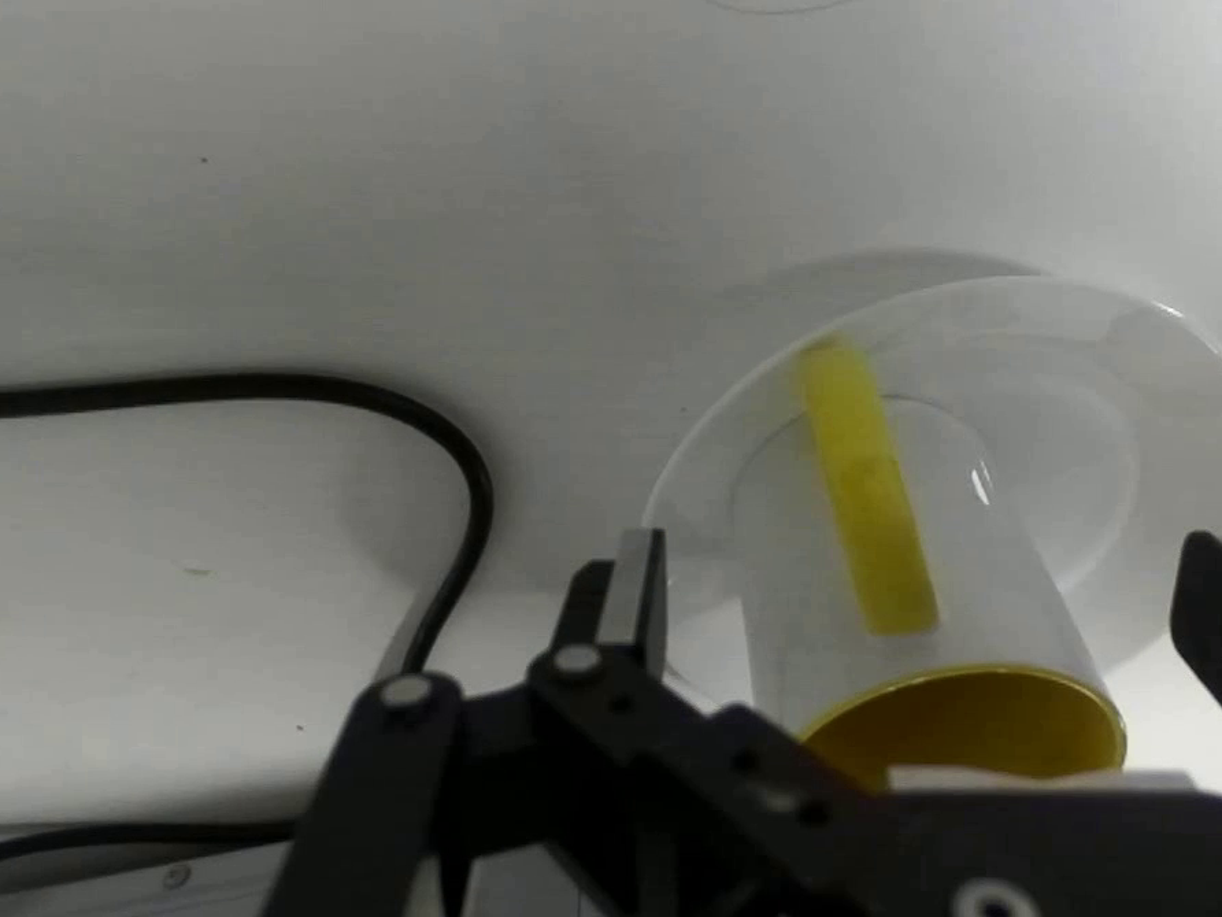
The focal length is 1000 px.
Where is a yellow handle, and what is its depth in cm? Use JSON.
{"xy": [876, 505], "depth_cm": 19.5}
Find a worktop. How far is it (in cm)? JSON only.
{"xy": [211, 244], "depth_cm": 22.6}
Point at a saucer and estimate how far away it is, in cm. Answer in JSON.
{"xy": [1191, 424], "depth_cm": 28.6}
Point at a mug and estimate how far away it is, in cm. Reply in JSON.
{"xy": [991, 602], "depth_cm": 21.0}
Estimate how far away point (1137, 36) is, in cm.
22.0
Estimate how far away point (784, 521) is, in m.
0.246
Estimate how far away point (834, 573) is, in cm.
21.9
